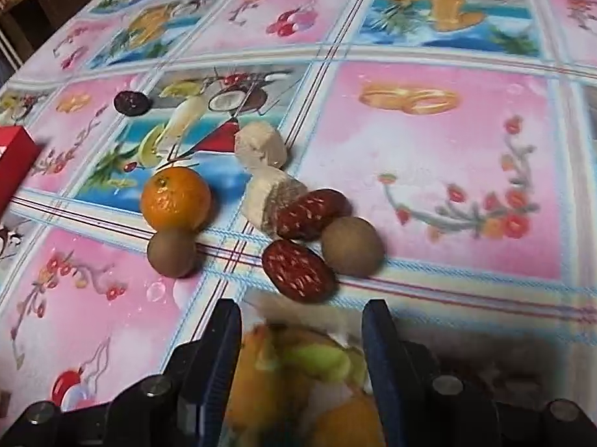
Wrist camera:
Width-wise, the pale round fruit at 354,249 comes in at 2.2 cm.
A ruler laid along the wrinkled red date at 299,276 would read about 2.9 cm.
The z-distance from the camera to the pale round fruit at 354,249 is 13.8 cm.
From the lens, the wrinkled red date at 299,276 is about 14.2 cm away.
